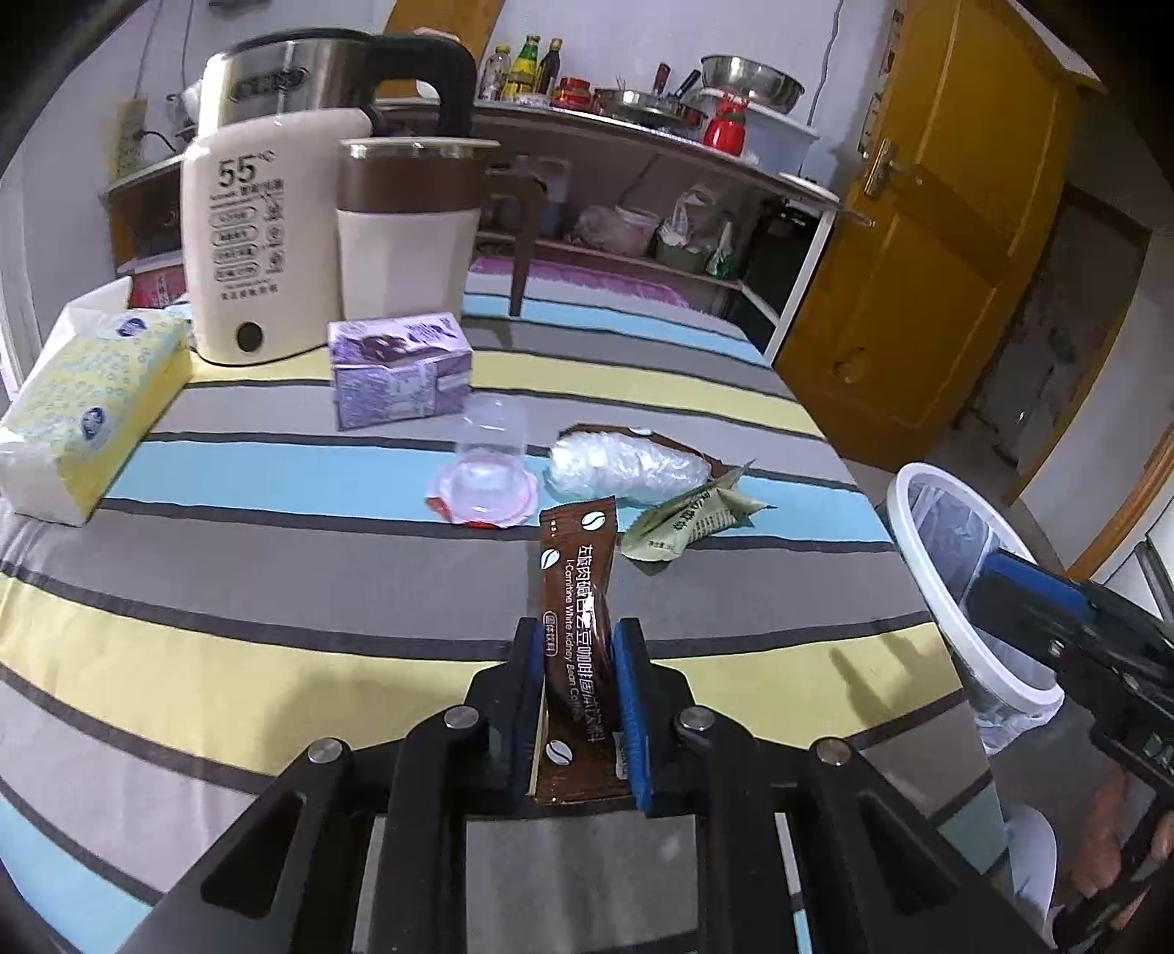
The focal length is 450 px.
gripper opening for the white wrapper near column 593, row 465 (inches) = 1.1
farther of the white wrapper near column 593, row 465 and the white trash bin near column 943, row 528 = white trash bin
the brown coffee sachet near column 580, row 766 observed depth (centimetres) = 9.9
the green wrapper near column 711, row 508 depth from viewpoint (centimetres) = 18.5
